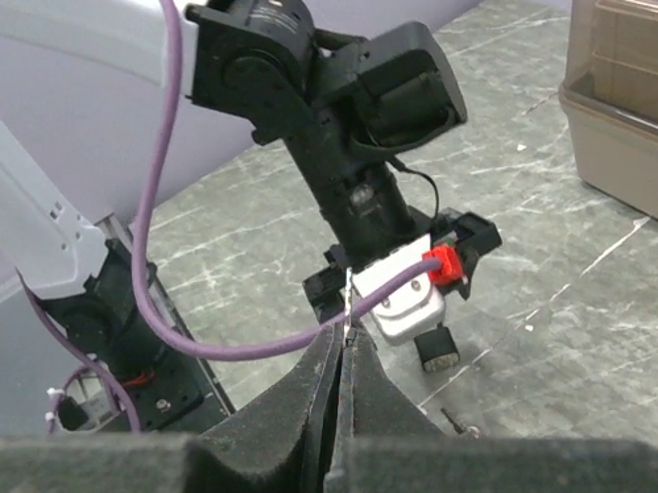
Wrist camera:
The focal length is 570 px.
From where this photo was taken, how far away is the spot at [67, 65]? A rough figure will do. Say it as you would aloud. Seventy-three centimetres.
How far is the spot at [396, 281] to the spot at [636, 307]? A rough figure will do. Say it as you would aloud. Twenty-eight centimetres.
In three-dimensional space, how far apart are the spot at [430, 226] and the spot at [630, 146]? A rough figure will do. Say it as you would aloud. Twenty-three centimetres.
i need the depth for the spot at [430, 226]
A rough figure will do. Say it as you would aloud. Forty-one centimetres.
